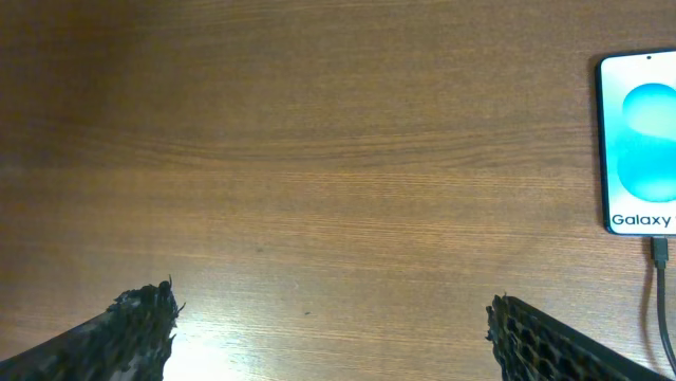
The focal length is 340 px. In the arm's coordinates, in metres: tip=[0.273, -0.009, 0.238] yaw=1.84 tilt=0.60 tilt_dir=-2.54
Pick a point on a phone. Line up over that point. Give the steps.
Phone: pixel (635, 75)
Where the gripper would land: (391, 251)
Gap right in the image ≈ 0.214 m
Gap up in the image ≈ 0.159 m
Image right, in the arm's axes = (cos(yaw), sin(yaw)) = (cos(1.84), sin(1.84)) = (-0.266, 0.964)
Image up, in the arm's axes = (-sin(yaw), cos(yaw)) = (-0.964, -0.266)
Move = gap right × image right + gap up × image up = 0.214 × (-0.266, 0.964) + 0.159 × (-0.964, -0.266) = (-0.210, 0.164) m
Goal = tip + move = (0.273, -0.009) + (-0.210, 0.164) = (0.063, 0.155) m
Length of the move = √((-0.210)² + 0.164²) = 0.266 m
Lined up before the move (within 0.02 m)? 0.266 ≥ 0.02, so no
